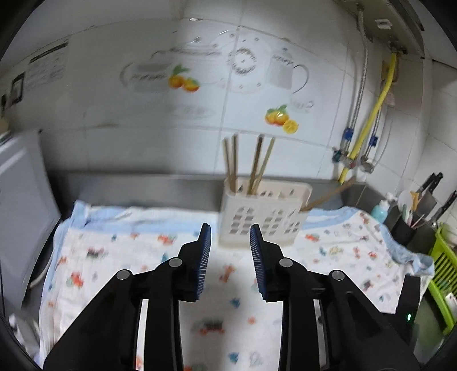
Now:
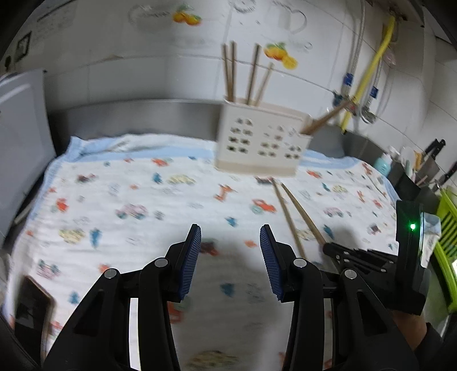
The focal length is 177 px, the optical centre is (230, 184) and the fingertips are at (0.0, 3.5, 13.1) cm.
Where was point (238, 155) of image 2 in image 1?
[240, 236]
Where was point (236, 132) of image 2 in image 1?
[238, 218]
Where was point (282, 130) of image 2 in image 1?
[281, 212]
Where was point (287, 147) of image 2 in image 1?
[287, 225]
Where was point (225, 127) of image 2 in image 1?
[227, 212]
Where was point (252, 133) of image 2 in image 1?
[253, 218]
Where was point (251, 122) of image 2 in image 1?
[252, 210]
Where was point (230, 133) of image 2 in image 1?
[232, 220]
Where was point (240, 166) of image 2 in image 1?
[242, 244]
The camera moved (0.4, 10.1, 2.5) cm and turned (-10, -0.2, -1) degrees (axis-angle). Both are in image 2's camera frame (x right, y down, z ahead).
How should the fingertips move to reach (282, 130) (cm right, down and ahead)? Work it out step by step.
Same point in image 1: (281, 212)
Lens distortion: too large to triangulate
Depth ≈ 31.2 cm
Right of the camera ≈ 9.8 cm
Down from the camera ≈ -10.2 cm
From the fingertips = (right, down, depth) − fingertips = (9.8, -10.2, 31.2) − (0.0, 3.5, 13.1) = (9.8, -13.7, 18.1) cm
Between the fingers? no
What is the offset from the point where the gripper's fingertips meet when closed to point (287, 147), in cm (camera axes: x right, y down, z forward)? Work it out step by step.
Same point in image 1: (287, 225)
Lens distortion: too large to triangulate
Depth ≈ 34.2 cm
Right of the camera ≈ 11.8 cm
Down from the camera ≈ -7.5 cm
From the fingertips = (right, down, depth) − fingertips = (11.8, -7.5, 34.2) − (0.0, 3.5, 13.1) = (11.8, -11.0, 21.1) cm
Between the fingers? no
